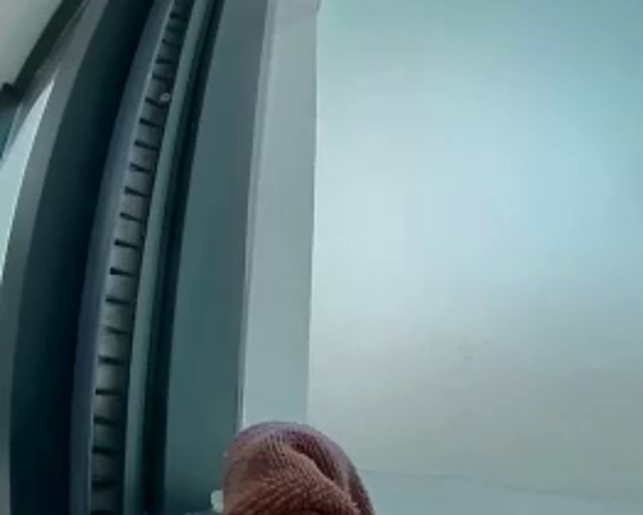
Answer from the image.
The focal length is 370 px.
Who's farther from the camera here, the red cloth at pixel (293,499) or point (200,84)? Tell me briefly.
Point (200,84) is the more distant one.

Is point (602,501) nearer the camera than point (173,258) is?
Yes

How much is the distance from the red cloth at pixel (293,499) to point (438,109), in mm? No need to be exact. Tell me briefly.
Estimated: 190 mm.

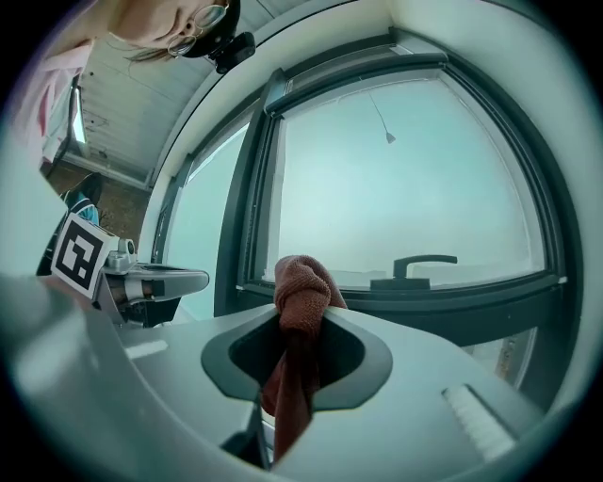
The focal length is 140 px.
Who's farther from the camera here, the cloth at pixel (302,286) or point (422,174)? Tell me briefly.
Point (422,174) is the more distant one.

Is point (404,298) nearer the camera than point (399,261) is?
Yes

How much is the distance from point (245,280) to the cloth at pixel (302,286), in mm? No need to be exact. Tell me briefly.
Estimated: 365 mm.

